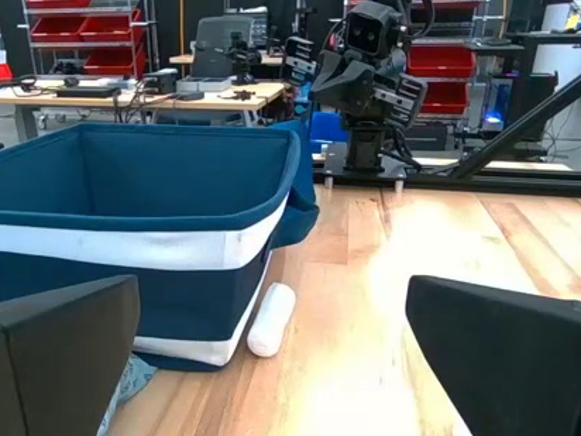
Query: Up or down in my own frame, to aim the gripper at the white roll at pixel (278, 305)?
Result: down
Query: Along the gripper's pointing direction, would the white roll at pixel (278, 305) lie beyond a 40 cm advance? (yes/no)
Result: no
